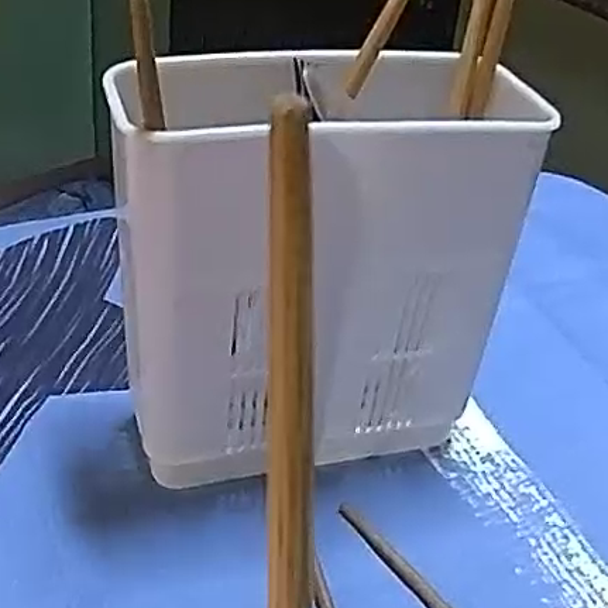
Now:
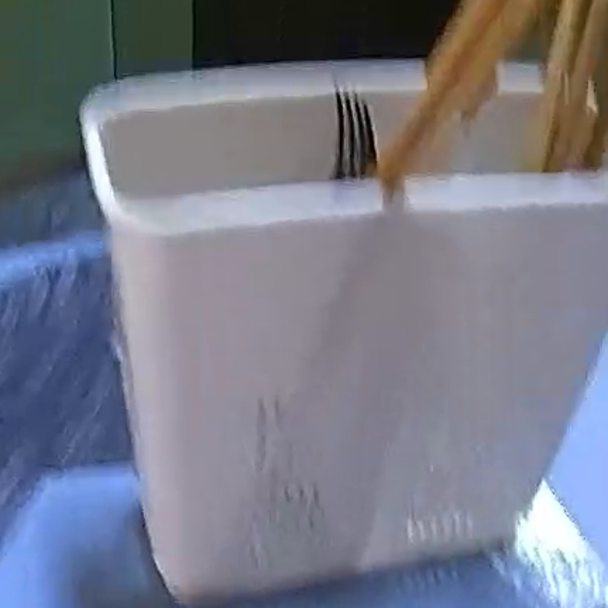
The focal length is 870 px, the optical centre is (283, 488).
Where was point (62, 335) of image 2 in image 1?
[62, 280]
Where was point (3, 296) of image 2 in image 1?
[8, 252]
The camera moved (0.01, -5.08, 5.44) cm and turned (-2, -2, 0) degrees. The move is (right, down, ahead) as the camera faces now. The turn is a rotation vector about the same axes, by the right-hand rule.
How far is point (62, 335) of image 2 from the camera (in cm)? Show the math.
Match in image 1: (62, 280)
Lens distortion: too large to triangulate
Estimated depth ≈ 37.7 cm
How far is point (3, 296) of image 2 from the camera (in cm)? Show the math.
Match in image 1: (8, 252)
Lens distortion: too large to triangulate
Estimated depth ≈ 39.3 cm
